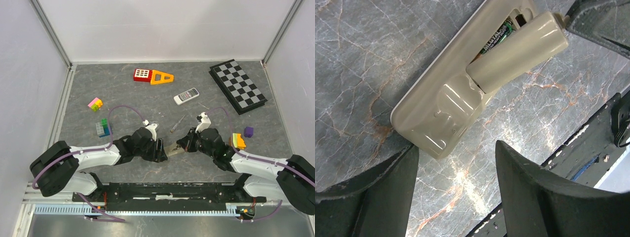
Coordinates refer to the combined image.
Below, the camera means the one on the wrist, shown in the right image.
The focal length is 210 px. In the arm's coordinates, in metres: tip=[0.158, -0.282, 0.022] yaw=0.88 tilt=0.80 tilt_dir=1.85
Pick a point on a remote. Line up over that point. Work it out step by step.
Remote: at (438, 114)
Where the gripper would land: (455, 145)
Error right in the image ≈ -0.016 m
Error up in the image ≈ 0.026 m
Image right, in the arm's axes = (cos(yaw), sin(yaw)) = (cos(0.88), sin(0.88)) = (0.637, 0.771)
Image up, in the arm's axes = (-sin(yaw), cos(yaw)) = (-0.771, 0.637)
Move = error right × image right + error up × image up = -0.016 × (0.637, 0.771) + 0.026 × (-0.771, 0.637) = (-0.030, 0.004) m
New position = tip + move = (0.158, -0.282) + (-0.030, 0.004) = (0.128, -0.278) m
Distance to move = √((-0.030)² + 0.004²) = 0.030 m
Already lined up (within 0.02 m)? 0.030 ≥ 0.02, so no
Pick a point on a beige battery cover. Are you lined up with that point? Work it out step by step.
Beige battery cover: at (517, 49)
Where the gripper would land: (455, 145)
Error right in the image ≈ 0.024 m
Error up in the image ≈ 0.062 m
Image right, in the arm's axes = (cos(yaw), sin(yaw)) = (cos(0.88), sin(0.88)) = (0.637, 0.771)
Image up, in the arm's axes = (-sin(yaw), cos(yaw)) = (-0.771, 0.637)
Move = error right × image right + error up × image up = 0.024 × (0.637, 0.771) + 0.062 × (-0.771, 0.637) = (-0.033, 0.058) m
New position = tip + move = (0.158, -0.282) + (-0.033, 0.058) = (0.125, -0.224) m
Distance to move = √((-0.033)² + 0.058²) = 0.067 m
Lined up (within 0.02 m)? 0.067 ≥ 0.02, so no
